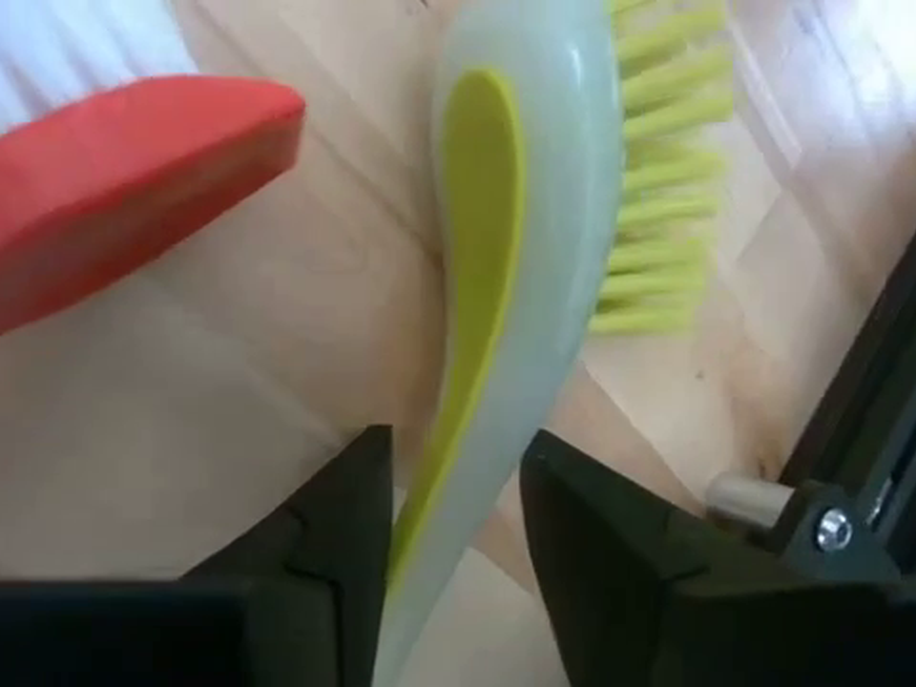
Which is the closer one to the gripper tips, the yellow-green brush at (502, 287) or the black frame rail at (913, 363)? the yellow-green brush
